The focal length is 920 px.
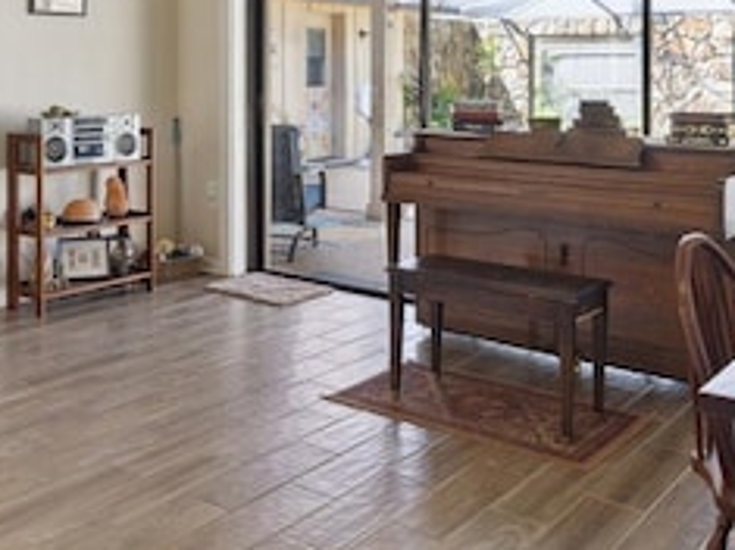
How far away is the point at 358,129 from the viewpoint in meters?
5.58

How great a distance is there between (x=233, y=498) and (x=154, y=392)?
1020 millimetres

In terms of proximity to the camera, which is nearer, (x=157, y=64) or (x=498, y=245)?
(x=498, y=245)

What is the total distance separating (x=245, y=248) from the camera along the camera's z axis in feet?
19.9

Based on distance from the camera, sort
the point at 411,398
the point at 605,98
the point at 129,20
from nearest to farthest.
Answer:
the point at 411,398 → the point at 605,98 → the point at 129,20

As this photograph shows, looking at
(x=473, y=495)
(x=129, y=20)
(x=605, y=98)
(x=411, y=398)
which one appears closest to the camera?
(x=473, y=495)

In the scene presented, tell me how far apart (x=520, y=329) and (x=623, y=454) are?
3.48 feet

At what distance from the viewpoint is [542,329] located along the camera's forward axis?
432cm

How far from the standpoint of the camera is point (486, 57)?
495 cm

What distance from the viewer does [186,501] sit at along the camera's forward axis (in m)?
2.90

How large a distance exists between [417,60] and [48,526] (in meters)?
3.35

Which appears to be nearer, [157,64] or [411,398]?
[411,398]

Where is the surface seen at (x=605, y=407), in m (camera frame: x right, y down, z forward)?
(0.90, 0.49, 3.82)

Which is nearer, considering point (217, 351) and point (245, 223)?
point (217, 351)

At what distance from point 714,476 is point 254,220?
430cm

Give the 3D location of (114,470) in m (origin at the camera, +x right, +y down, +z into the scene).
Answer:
(-0.84, 0.62, 3.10)

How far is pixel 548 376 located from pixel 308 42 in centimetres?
273

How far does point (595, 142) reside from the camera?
396 cm

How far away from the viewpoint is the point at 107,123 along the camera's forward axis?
504cm

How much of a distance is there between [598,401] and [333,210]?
2.70 m

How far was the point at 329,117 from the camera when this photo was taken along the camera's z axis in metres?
5.77

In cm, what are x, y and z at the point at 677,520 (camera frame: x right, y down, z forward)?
(88, 68, 293)

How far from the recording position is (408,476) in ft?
10.3
